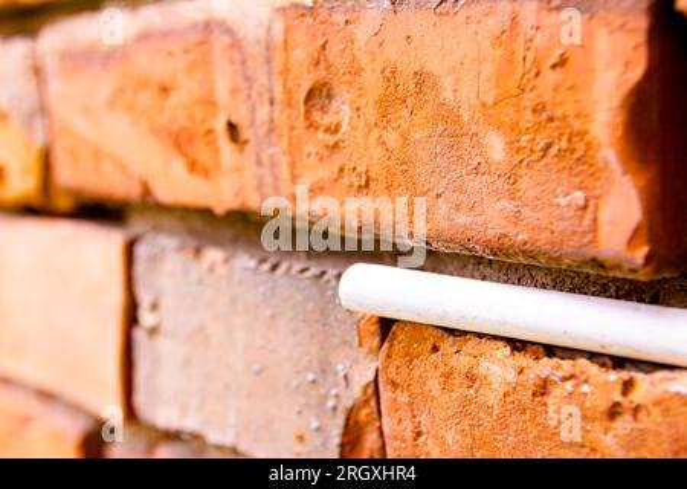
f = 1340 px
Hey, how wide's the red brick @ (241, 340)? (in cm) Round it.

10 cm.

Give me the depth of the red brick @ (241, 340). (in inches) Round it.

17 in.

